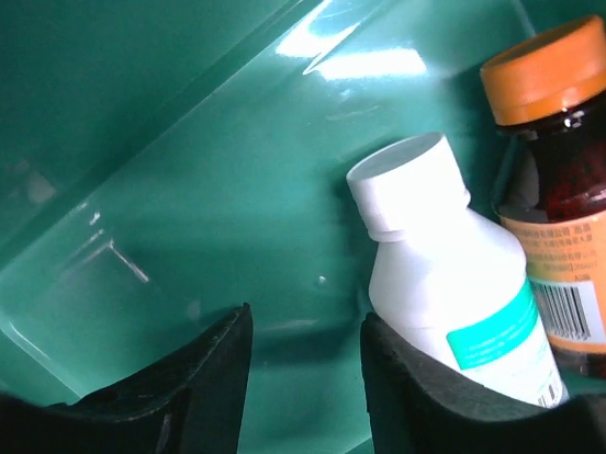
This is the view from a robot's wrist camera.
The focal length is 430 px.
To reach the orange cap, the hand has to go right.
The fingertips would draw level with the orange cap after a forward move of 22mm.
